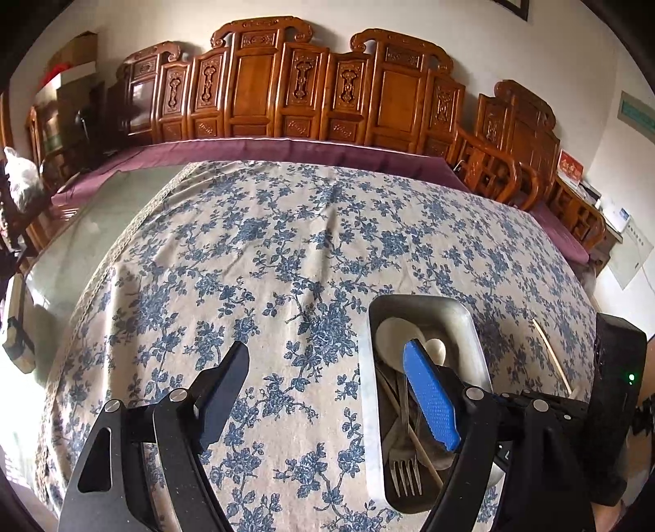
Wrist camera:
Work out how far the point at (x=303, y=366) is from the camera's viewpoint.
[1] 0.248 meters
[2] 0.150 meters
1
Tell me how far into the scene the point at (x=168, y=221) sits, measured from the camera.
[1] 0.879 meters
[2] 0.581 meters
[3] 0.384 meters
3
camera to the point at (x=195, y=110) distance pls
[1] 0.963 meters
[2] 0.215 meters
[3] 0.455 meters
1
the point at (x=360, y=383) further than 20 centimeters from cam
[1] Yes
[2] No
1
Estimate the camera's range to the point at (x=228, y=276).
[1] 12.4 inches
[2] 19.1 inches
1
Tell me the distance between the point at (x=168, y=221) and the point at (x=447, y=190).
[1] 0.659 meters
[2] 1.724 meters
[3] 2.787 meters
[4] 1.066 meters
1
